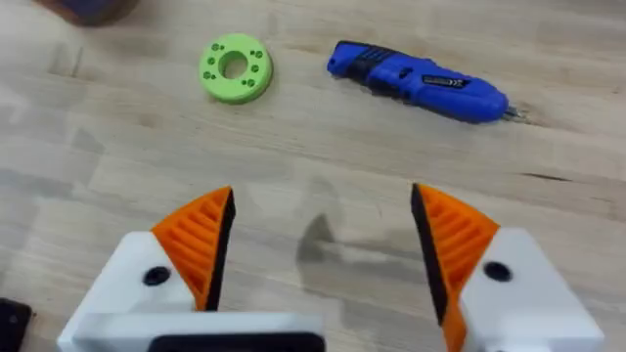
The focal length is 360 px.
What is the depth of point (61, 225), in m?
0.449
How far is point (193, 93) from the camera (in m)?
0.462
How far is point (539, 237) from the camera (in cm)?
39.2
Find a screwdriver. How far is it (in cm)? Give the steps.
Position in the image: (405, 77)
Endpoints: (332, 54), (518, 112)
Apparent size = sqrt((518 - 332)^2 + (112 - 54)^2) = 195 px
Physical size ≈ 22.7 cm
Depth = focal length * physical size / apparent size = 360 * 22.7 / 195 = 41.9 cm
